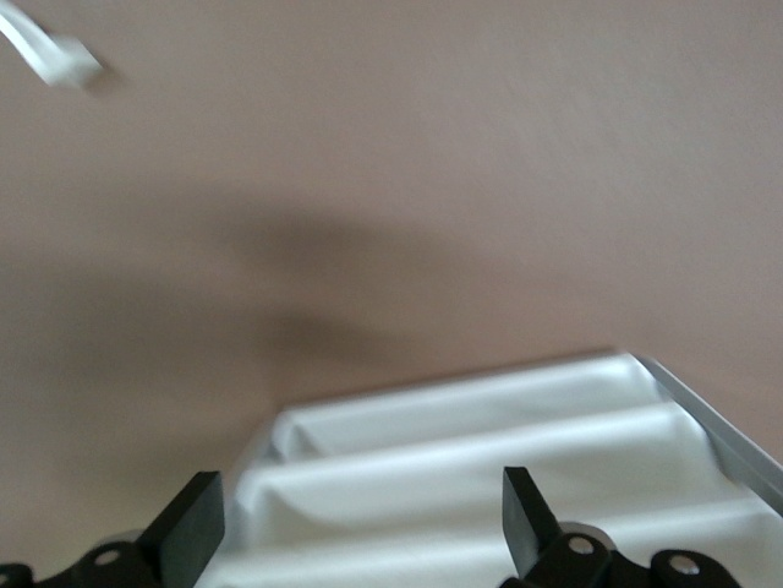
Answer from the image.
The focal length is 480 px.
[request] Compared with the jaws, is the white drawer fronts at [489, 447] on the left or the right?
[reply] right
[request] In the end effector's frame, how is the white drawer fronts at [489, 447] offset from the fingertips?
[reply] 2.5 in right, 1.2 in down, 3.9 in forward
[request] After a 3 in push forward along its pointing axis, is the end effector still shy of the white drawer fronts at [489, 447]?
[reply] yes
